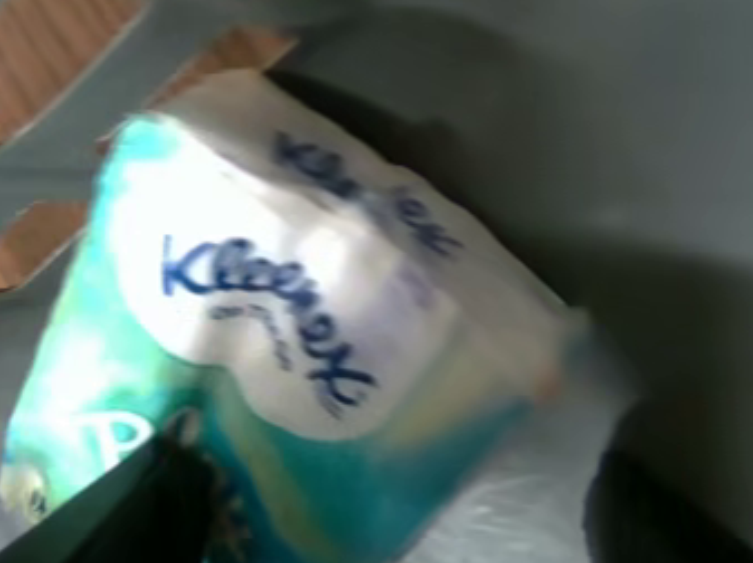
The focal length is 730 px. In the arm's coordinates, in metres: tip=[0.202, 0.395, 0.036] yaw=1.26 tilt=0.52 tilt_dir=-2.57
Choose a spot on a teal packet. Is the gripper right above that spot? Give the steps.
Teal packet: at (304, 322)
Where the gripper would land: (386, 484)
Gap right in the image ≈ -0.002 m
Gap up in the image ≈ 0.026 m
Image right, in the arm's axes = (cos(yaw), sin(yaw)) = (cos(1.26), sin(1.26)) = (0.306, 0.952)
Image up, in the arm's axes = (-sin(yaw), cos(yaw)) = (-0.952, 0.306)
Move = gap right × image right + gap up × image up = -0.002 × (0.306, 0.952) + 0.026 × (-0.952, 0.306) = (-0.025, 0.006) m
Target = tip + move = (0.202, 0.395) + (-0.025, 0.006) = (0.177, 0.401) m
Distance to move = √((-0.025)² + 0.006²) = 0.026 m
Lined up (within 0.02 m)? 0.026 ≥ 0.02, so no
